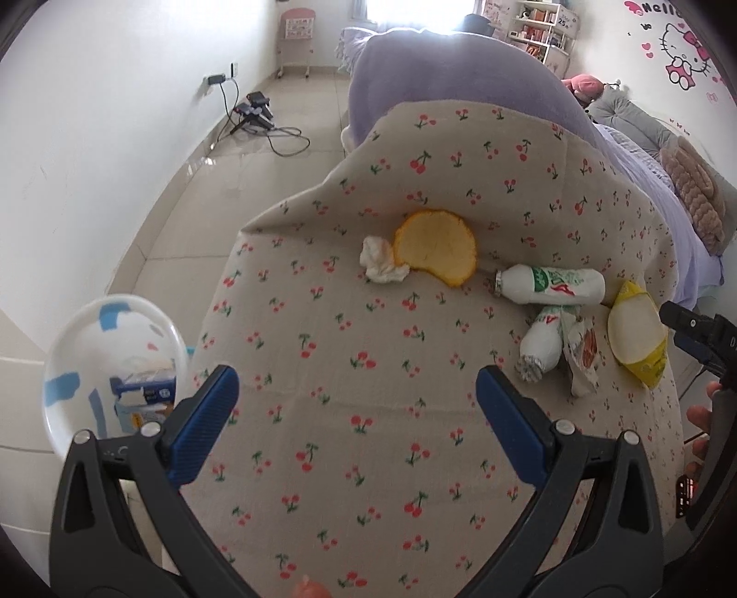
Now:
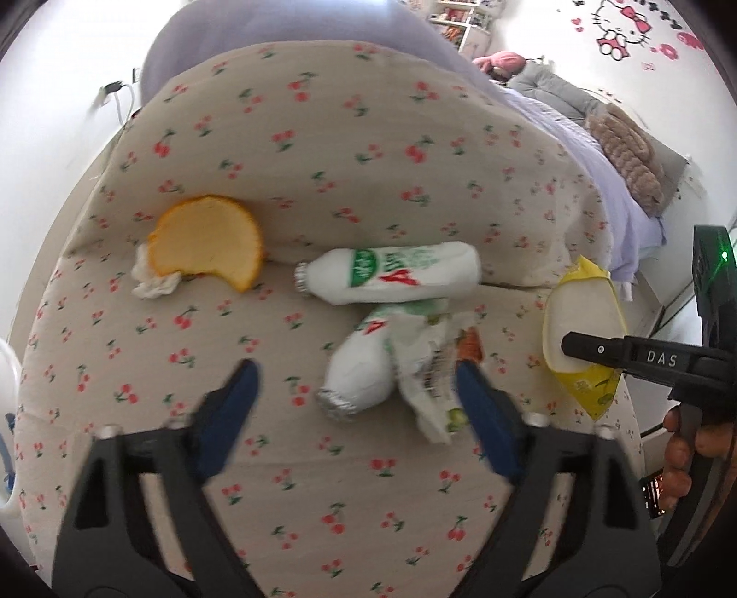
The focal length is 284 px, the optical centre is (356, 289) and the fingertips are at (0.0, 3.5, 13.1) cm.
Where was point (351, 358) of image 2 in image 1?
[542, 337]
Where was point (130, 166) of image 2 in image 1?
[381, 170]
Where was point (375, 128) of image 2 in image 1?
[560, 188]
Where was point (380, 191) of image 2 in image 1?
[558, 230]
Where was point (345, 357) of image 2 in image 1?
[537, 336]
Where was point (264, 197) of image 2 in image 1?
[483, 219]
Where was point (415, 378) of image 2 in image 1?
[572, 353]
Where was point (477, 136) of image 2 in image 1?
[608, 198]
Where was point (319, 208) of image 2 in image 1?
[515, 234]
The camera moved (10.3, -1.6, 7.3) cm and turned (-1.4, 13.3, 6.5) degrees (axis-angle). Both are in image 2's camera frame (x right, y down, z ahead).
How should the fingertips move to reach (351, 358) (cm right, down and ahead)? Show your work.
In image 1: (542, 337)
Lens distortion: too large to triangulate
Depth ≈ 14.0 cm
Right of the camera = (x - centre x) * depth / focal length = (351 - 356) * 14.0 / 284 = -0.2 cm
Down from the camera = (y - centre y) * depth / focal length = (358 - 289) * 14.0 / 284 = 3.4 cm
Offset = (right, down, depth) - fingertips = (-0.2, 3.4, 14.0) - (0.0, 3.5, 13.1) = (-0.2, -0.1, 0.9) cm
Would closing now pinch that exact spot? maybe
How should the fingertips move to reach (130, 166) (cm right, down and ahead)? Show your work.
In image 1: (381, 170)
Lens distortion: too large to triangulate
Depth ≈ 12.1 cm
Right of the camera ≈ -14.0 cm
Down from the camera ≈ -7.7 cm
Offset = (right, down, depth) - fingertips = (-14.0, -7.7, 12.1) - (0.0, 3.5, 13.1) = (-14.0, -11.2, -1.0) cm
Would closing now pinch that exact spot? no
